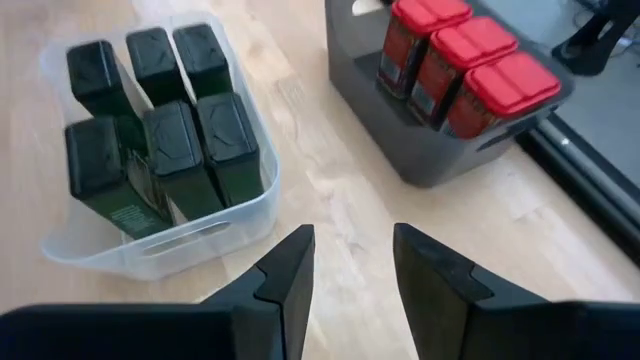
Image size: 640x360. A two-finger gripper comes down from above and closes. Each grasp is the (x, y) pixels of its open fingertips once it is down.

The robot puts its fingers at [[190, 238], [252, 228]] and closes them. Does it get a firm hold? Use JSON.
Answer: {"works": false, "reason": "too_narrow"}

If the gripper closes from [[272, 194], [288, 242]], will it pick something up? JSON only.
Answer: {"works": false, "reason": "off_balance"}

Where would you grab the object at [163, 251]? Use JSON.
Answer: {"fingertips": [[180, 219], [200, 272]]}

